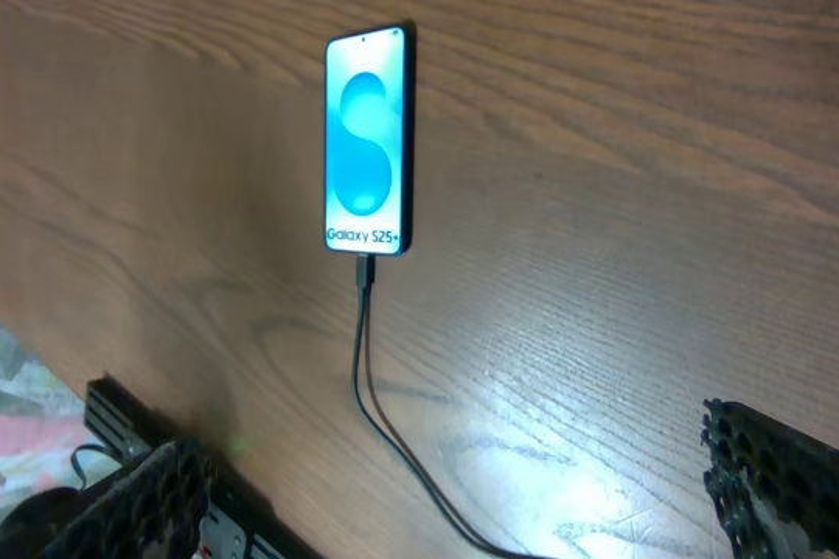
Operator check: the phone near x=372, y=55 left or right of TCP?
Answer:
Left
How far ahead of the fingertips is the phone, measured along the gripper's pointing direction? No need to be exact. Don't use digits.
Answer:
Three hundred twelve millimetres
